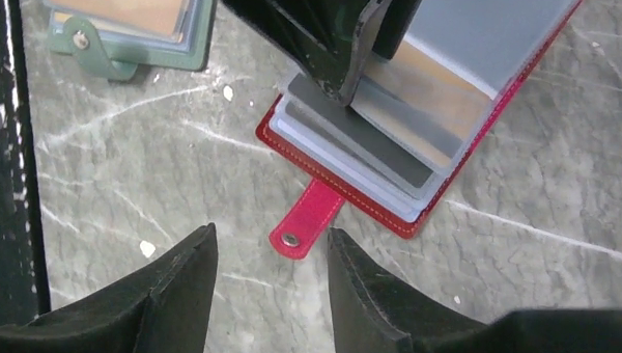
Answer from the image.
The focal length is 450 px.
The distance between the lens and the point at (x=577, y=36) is 0.235 meters.
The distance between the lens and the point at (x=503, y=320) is 0.035 meters.
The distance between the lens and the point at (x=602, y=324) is 0.034 meters.
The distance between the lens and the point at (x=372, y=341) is 0.067 meters.
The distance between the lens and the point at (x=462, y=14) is 0.228 meters.
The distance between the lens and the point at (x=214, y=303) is 0.265 meters.
